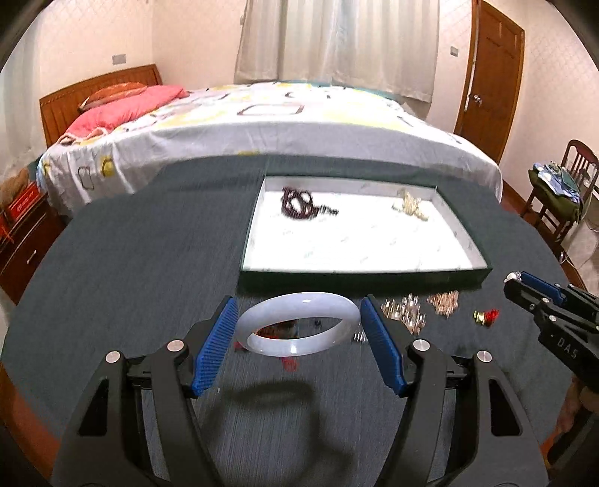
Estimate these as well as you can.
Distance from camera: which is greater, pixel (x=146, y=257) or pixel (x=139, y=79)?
Pixel (x=139, y=79)

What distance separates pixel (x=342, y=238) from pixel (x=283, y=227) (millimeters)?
84 mm

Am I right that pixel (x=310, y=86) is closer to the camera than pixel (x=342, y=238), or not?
No

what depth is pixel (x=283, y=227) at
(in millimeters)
326 mm

